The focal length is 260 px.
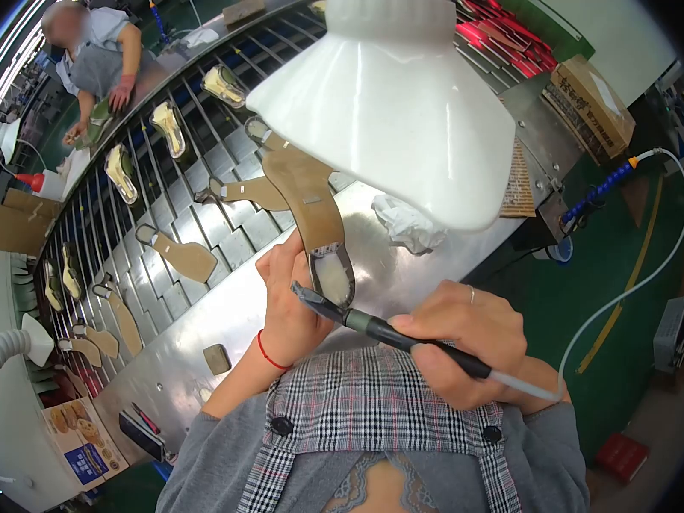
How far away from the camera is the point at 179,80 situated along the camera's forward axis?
62.0 cm

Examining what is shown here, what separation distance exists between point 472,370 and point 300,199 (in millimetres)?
181

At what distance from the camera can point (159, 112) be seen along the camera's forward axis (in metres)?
0.500

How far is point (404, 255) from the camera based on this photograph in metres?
0.428

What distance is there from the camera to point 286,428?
18.9cm

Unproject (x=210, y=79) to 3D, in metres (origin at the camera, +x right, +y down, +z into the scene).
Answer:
(-0.334, -0.466, 0.505)

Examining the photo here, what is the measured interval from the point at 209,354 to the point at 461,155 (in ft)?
1.637

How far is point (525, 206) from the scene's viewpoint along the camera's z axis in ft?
1.348

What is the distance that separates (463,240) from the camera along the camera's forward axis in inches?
16.76

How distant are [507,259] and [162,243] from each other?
0.951m

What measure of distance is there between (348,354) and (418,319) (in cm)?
15.9

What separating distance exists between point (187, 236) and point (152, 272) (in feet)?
0.470

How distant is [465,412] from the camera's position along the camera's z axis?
0.186m

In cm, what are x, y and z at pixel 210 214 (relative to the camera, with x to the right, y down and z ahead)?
(-28.5, -9.3, 51.6)

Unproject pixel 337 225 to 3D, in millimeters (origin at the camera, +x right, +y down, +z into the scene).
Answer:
(-4, -26, 224)

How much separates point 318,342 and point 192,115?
1.060m

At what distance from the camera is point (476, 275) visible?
0.774 metres

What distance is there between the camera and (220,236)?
507 millimetres
